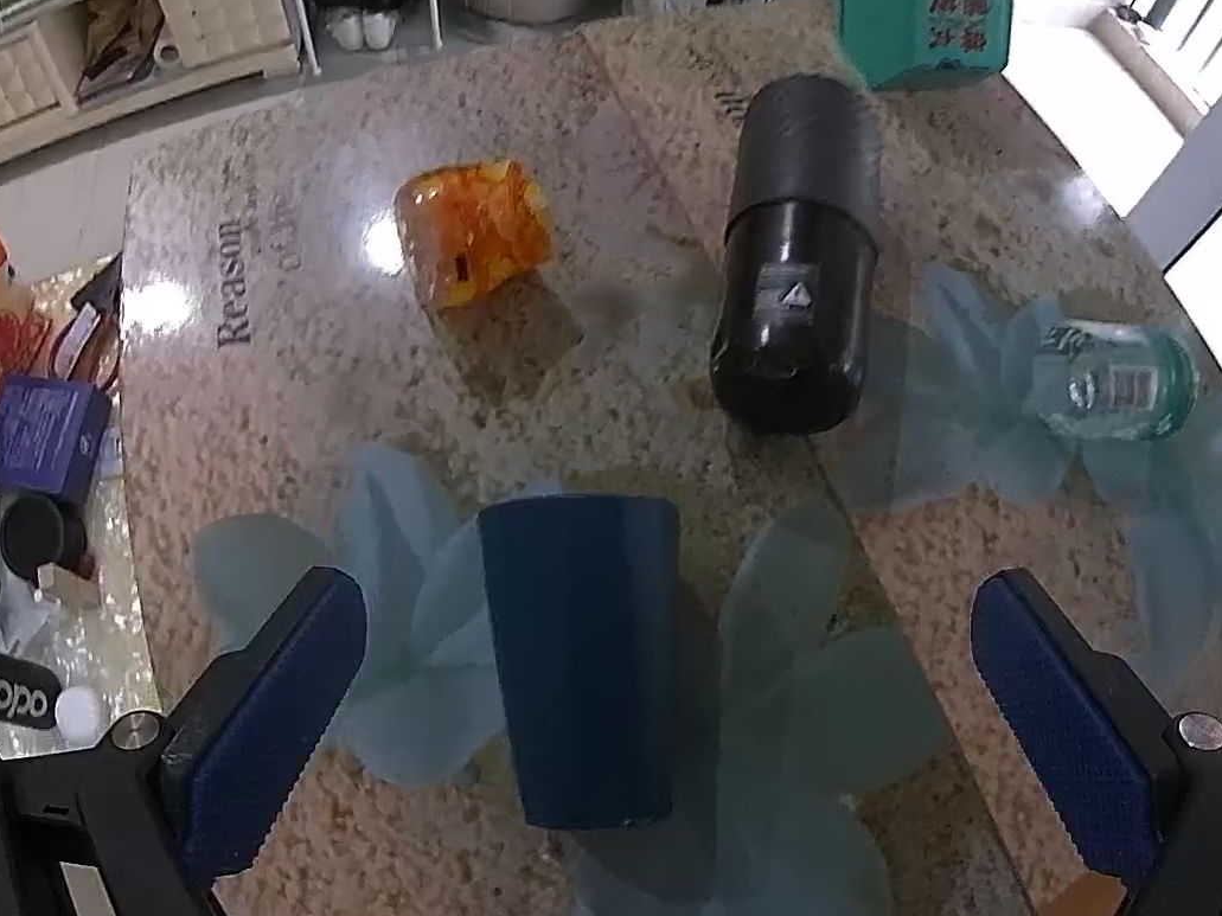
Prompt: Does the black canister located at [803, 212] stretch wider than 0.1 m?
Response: No

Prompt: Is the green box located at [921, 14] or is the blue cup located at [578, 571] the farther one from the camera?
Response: The green box

